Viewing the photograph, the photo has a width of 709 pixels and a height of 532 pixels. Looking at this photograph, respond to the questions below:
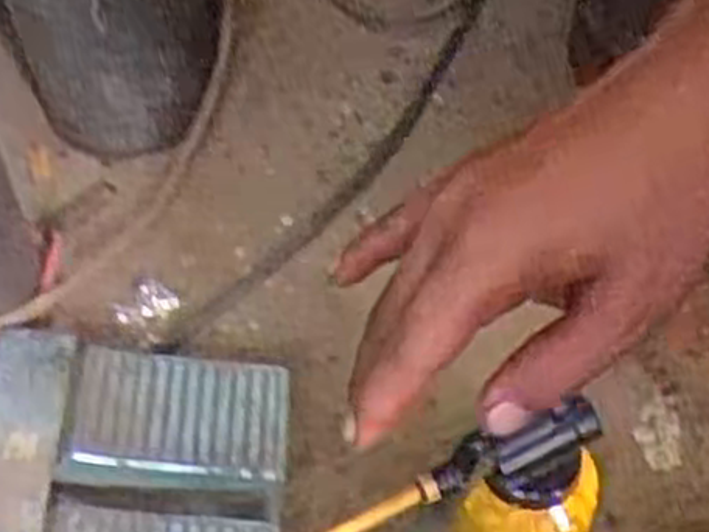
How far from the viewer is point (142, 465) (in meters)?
0.588

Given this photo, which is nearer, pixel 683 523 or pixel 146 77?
pixel 683 523

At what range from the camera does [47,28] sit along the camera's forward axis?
0.726 meters

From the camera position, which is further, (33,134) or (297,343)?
(33,134)

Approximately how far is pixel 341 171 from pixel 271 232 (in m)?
0.079

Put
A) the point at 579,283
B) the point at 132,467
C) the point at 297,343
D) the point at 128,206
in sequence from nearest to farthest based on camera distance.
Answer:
the point at 579,283 < the point at 132,467 < the point at 297,343 < the point at 128,206

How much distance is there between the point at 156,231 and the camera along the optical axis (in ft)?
2.464

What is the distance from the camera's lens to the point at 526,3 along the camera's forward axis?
0.802 meters

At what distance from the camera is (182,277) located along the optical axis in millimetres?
717

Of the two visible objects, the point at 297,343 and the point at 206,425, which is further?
the point at 297,343

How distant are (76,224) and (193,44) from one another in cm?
14.1

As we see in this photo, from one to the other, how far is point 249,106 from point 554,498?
0.341 metres

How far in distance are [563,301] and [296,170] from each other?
42.4cm

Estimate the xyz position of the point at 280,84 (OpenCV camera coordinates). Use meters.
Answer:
(-0.050, -0.123, 0.823)

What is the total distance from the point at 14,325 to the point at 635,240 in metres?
0.387

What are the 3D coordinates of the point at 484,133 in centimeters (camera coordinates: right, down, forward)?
(8.5, -8.7, 79.8)

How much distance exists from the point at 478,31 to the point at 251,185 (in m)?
0.195

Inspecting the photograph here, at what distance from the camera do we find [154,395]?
0.603m

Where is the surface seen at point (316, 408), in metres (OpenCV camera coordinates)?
(-0.021, 0.078, 0.661)

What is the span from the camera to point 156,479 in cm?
59.5

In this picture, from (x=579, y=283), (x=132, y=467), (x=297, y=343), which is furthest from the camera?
(x=297, y=343)

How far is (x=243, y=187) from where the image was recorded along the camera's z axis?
75.4cm

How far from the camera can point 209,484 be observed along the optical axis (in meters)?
0.597
